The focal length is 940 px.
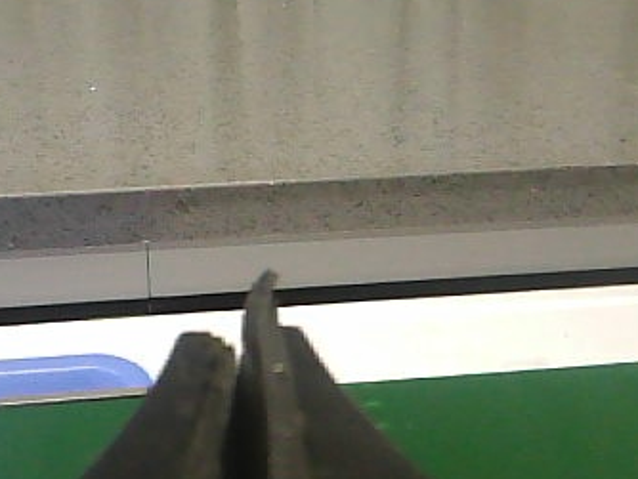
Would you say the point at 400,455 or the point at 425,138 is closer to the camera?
the point at 400,455

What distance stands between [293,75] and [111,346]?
0.930 feet

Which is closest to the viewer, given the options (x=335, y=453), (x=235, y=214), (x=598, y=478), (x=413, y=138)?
(x=335, y=453)

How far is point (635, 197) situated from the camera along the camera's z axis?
2.071ft

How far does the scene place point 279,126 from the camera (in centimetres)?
66.0

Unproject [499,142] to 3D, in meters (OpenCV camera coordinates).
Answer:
(0.120, -0.066, 0.640)

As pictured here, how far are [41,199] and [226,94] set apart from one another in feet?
0.657

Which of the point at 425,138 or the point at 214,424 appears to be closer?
the point at 214,424

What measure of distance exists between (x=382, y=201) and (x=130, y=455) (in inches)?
20.69

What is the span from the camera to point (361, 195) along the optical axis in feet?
1.960

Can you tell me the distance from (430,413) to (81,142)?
323 mm

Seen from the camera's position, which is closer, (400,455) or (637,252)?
(400,455)

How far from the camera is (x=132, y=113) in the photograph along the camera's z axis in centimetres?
68.0

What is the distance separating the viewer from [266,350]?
0.110 metres

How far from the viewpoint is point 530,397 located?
1.485 feet

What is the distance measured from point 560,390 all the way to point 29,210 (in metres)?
0.322

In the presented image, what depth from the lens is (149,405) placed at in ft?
0.302

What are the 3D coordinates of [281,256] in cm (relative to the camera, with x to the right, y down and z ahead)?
(-2.4, 1.1, 61.3)

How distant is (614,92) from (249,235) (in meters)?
0.318

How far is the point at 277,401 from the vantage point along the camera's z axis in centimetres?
9.6

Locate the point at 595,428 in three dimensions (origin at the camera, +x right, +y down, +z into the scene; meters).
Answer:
(0.121, 0.083, 0.437)

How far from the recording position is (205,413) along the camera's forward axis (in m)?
0.091

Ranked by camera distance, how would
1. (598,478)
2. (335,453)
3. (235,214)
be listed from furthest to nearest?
(235,214) → (598,478) → (335,453)
